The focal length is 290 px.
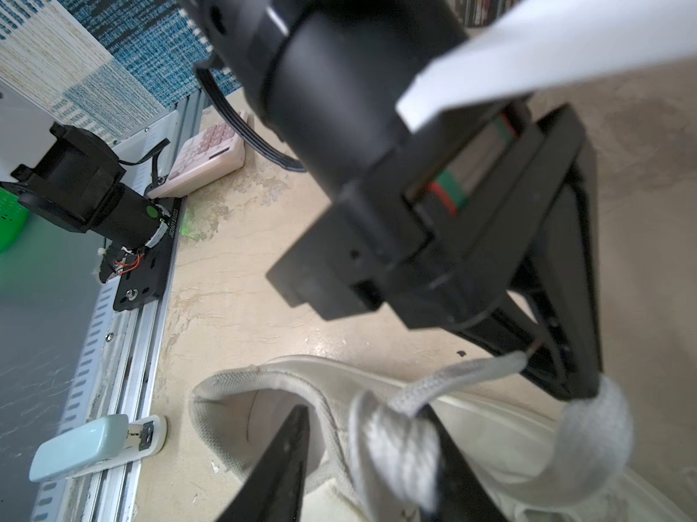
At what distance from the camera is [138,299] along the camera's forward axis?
35.6cm

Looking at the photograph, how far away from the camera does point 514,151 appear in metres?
0.059

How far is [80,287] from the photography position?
17.05 inches

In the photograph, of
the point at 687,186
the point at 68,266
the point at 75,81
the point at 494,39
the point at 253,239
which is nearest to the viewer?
the point at 494,39

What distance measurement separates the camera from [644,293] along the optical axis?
0.544 feet

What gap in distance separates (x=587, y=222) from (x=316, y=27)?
3.17 inches

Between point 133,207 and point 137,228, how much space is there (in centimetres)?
2.3

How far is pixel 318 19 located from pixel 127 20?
0.628m

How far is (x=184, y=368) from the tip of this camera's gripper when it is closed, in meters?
0.259

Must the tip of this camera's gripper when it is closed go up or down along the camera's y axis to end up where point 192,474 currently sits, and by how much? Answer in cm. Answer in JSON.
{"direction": "down", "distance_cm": 11.0}

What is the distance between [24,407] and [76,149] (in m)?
0.297

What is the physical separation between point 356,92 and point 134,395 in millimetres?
361

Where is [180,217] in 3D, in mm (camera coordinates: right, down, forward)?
(-227, -55, 411)

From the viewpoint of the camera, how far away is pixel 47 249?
1.742 feet

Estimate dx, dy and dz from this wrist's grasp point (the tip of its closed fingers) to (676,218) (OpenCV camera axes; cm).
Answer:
(20.2, -7.4, 7.9)

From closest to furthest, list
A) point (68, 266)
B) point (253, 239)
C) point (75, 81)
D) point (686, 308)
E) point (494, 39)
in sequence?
1. point (494, 39)
2. point (686, 308)
3. point (253, 239)
4. point (68, 266)
5. point (75, 81)

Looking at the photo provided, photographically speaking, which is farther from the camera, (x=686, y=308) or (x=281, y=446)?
(x=686, y=308)

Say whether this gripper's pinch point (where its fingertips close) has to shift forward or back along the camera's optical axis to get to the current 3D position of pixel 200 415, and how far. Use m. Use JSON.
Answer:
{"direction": "forward", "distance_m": 0.063}

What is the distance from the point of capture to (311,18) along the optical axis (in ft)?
0.207

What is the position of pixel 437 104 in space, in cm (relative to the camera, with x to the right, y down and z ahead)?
(1.6, -2.6, 5.2)

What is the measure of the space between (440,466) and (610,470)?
6.2 centimetres

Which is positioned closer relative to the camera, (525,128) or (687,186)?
(525,128)

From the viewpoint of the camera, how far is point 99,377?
1.099 feet

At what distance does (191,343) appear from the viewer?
0.303 m

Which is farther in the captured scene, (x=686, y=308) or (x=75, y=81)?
(x=75, y=81)

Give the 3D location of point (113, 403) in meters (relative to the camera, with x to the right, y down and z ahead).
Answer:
(-0.237, 0.136, 0.312)

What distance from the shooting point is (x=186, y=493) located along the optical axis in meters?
0.237
